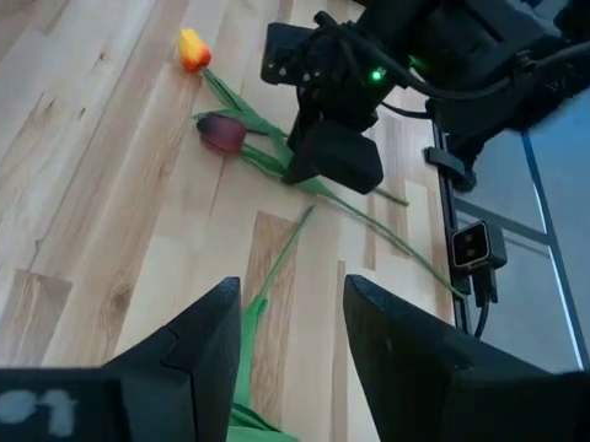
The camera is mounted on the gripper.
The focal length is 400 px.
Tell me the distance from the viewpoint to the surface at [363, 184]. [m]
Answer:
0.311m
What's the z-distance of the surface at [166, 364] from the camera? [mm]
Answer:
59mm
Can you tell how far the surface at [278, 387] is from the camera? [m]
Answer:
0.317m
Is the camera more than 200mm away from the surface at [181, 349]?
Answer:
no
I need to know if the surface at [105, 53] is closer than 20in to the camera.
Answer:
yes
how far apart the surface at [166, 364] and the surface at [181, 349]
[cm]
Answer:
0.5cm
